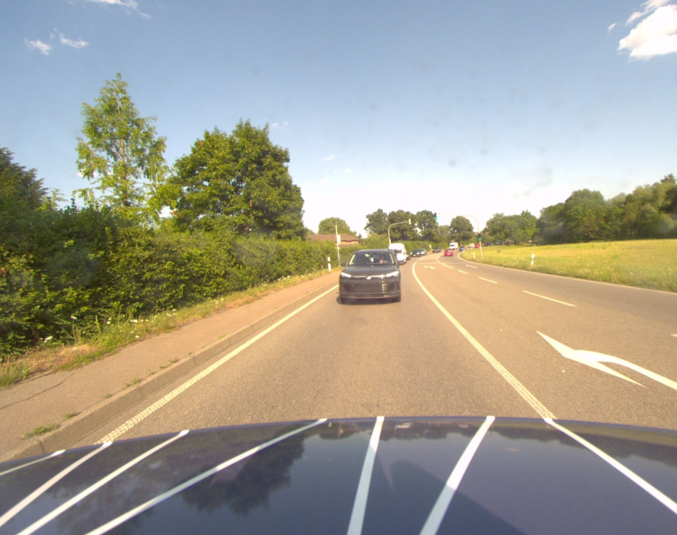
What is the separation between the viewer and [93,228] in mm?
7221

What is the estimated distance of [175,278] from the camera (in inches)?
320

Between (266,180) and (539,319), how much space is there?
1850cm

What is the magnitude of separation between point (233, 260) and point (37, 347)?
6.61 metres

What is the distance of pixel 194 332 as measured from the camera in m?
7.19

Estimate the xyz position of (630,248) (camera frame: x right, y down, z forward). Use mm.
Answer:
(24205, -1539, 23835)

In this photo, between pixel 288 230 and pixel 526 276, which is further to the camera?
pixel 288 230

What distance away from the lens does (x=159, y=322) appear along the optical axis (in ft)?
24.7

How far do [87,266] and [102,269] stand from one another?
80 cm

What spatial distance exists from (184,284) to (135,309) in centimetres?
125

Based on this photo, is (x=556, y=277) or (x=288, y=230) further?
(x=288, y=230)

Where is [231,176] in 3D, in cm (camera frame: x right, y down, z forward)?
(-698, -618, 2303)

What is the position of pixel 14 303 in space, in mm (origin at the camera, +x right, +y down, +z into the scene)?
(-4608, 499, 5445)

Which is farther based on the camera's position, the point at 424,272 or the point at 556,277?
the point at 424,272

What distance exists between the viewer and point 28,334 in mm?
5473

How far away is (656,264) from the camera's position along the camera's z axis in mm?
15028

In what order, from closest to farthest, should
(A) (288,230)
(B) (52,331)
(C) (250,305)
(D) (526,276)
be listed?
1. (B) (52,331)
2. (C) (250,305)
3. (D) (526,276)
4. (A) (288,230)

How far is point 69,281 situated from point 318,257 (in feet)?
58.3

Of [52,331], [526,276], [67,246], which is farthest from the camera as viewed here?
[526,276]

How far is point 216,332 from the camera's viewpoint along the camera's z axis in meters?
7.05

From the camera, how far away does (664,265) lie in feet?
46.5

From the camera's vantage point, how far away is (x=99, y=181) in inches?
507

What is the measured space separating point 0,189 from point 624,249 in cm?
3602
